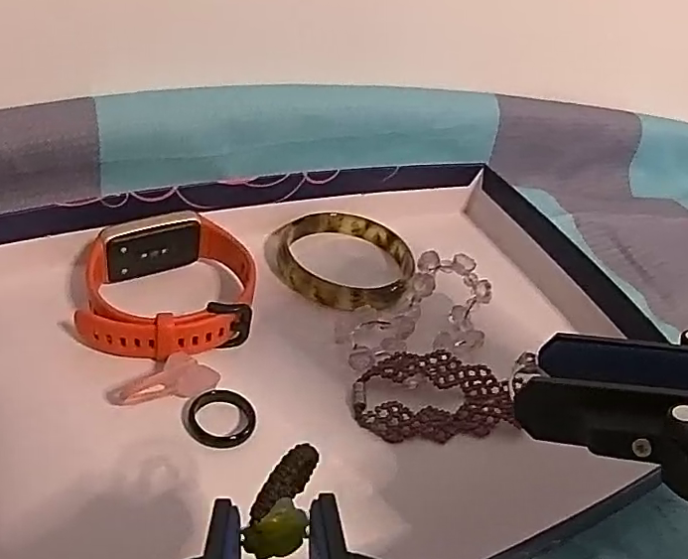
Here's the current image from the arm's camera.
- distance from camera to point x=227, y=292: 0.25 m.
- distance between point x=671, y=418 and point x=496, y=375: 0.11 m.
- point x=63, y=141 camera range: 0.27 m.
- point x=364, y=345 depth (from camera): 0.23 m.
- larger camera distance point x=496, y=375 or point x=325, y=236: Point x=325, y=236.
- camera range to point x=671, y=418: 0.13 m.
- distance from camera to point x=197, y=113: 0.30 m.
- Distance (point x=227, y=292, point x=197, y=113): 0.11 m.
